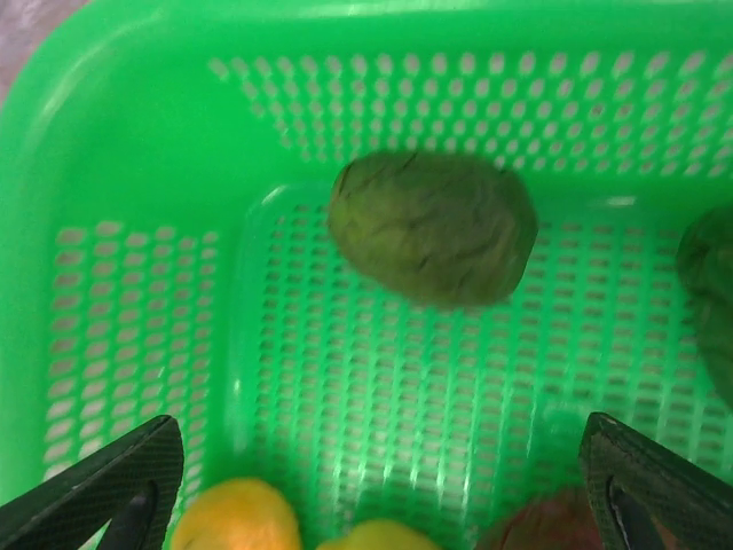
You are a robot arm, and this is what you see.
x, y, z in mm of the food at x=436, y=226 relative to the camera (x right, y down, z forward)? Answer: (21, -15, 140)
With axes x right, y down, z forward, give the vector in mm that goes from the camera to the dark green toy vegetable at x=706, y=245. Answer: (113, -10, 150)
